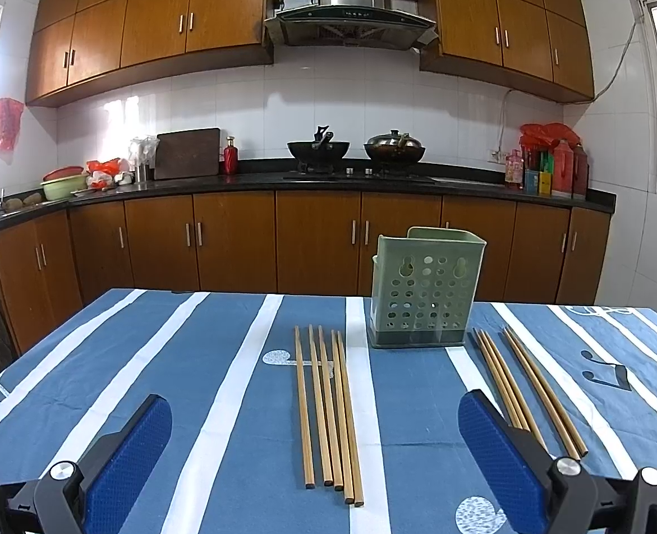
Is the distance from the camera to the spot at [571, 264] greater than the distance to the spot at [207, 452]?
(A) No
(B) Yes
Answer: (B) Yes
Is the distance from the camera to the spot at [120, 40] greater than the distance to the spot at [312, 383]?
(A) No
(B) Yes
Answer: (B) Yes
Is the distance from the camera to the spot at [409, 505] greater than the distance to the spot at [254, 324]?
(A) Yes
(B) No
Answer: (B) No
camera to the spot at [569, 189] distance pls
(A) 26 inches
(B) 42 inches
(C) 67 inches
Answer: (C) 67 inches
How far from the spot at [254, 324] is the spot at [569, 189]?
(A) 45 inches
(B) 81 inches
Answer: (B) 81 inches
